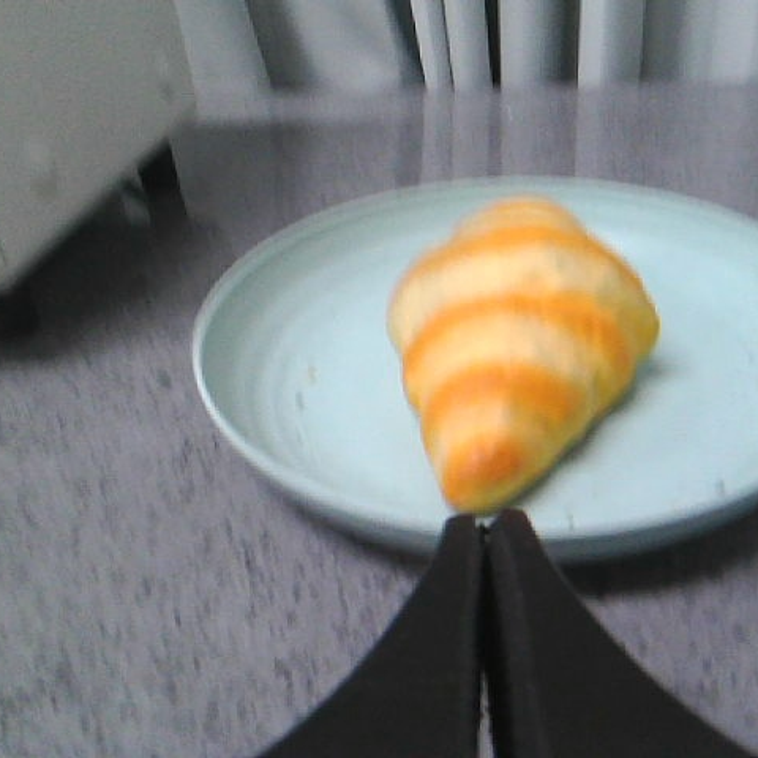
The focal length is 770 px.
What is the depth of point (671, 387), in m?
0.247
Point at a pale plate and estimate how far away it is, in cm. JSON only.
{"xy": [749, 386], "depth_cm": 24.5}
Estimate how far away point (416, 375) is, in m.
0.219
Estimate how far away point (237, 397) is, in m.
0.231
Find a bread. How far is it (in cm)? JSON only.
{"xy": [521, 324], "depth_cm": 21.1}
